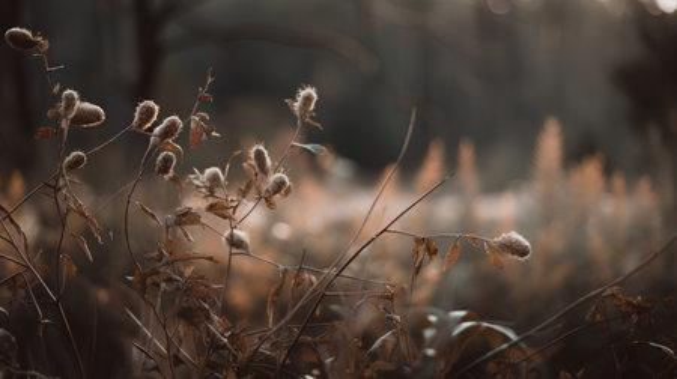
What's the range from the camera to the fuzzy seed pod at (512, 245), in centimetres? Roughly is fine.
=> 54 cm
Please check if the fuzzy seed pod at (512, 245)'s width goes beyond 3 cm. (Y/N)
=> N
